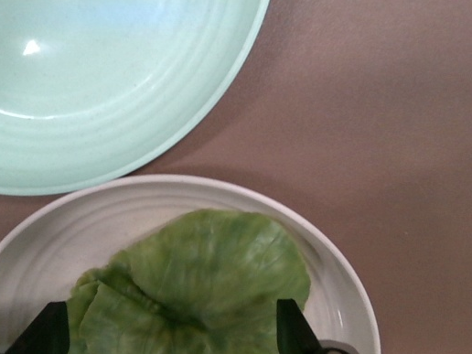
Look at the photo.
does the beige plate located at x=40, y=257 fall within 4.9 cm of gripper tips no
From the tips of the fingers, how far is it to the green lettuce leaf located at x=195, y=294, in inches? approximately 0.7 in
